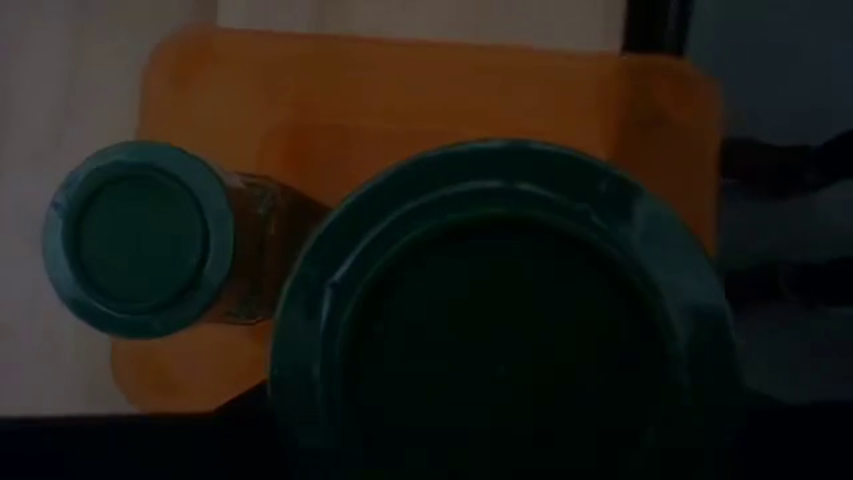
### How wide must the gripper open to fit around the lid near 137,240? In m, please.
0.042 meters

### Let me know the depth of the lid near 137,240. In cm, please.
9.7 centimeters

